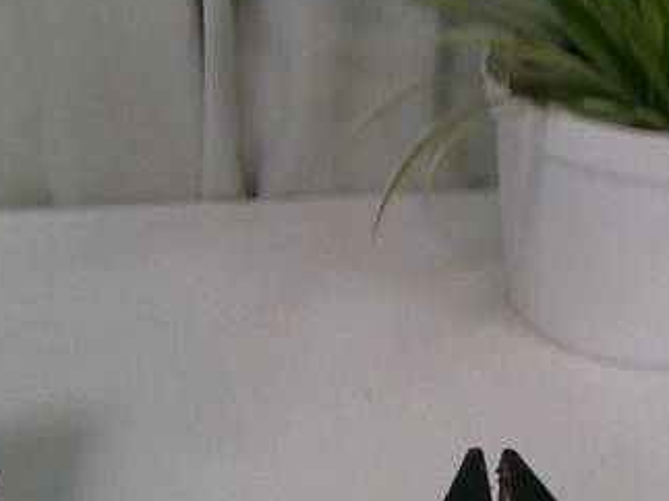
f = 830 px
Prompt: What's nearer the camera in this picture, the spot at [651, 346] or the spot at [324, 168]?
Response: the spot at [651, 346]

Prompt: Find the distance between the spot at [551, 348] and the camera.
Response: about 433 millimetres

Prompt: From this vantage point, how far off is the spot at [438, 408]?
Response: about 395 millimetres

Prompt: At what distance from the camera does the spot at [235, 319] appear?
Response: about 469 millimetres

Prompt: Estimate how far from the lens the spot at [284, 81] is.
Response: about 549 millimetres

Prompt: Where along the depth axis is the spot at [257, 94], counting from the camera?
Response: about 553 millimetres

